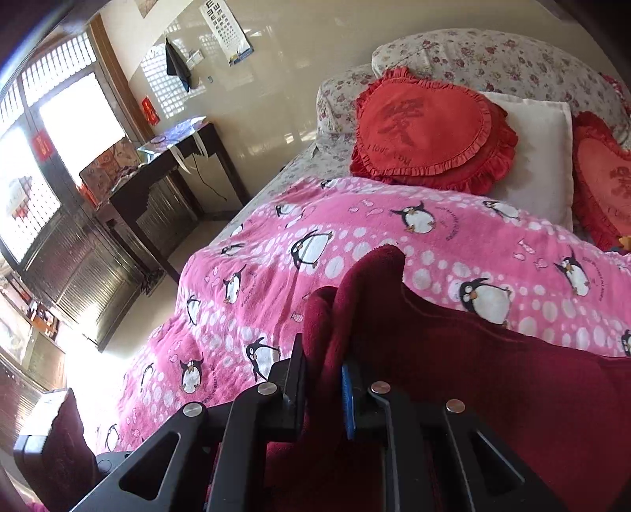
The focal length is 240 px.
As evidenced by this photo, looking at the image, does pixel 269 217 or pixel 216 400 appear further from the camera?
pixel 269 217

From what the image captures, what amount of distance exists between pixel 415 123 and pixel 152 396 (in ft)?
2.240

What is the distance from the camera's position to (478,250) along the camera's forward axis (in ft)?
0.654

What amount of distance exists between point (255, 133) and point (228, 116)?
9.17 inches

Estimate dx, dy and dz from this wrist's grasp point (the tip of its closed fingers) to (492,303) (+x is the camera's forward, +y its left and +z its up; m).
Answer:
(0.038, -0.148, 0.016)

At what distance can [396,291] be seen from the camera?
0.130m

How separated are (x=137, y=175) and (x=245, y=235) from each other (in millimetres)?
1111

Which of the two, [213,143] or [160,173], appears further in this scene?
[213,143]

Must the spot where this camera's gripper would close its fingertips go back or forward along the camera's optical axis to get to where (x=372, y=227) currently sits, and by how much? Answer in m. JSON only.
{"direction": "forward", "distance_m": 0.115}

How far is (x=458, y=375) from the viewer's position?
0.392 ft

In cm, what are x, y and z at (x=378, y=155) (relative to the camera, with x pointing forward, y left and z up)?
(49.5, -14.0, 28.5)

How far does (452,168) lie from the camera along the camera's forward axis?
38.5 cm

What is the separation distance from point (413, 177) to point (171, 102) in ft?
6.105

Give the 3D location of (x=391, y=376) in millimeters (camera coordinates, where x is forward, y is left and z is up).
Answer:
(124, -42, -54)

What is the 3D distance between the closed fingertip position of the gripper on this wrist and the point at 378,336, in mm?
34

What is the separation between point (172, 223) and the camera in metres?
1.988

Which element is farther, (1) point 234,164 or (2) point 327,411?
(1) point 234,164

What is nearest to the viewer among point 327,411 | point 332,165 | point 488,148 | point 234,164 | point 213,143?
point 327,411

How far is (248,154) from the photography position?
1376 mm

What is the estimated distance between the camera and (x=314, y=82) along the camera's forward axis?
0.819 meters

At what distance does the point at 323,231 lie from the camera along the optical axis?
0.274 meters

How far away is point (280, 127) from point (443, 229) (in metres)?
1.220

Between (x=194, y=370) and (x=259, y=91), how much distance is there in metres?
1.310

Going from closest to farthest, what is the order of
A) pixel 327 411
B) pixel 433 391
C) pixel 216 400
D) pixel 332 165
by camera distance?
1. pixel 327 411
2. pixel 433 391
3. pixel 216 400
4. pixel 332 165

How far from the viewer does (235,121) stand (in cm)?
118.5

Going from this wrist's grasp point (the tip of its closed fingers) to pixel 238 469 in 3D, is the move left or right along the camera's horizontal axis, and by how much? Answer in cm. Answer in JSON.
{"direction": "left", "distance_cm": 1.9}

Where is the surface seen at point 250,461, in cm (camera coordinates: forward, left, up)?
(4.5, 1.6, -4.3)
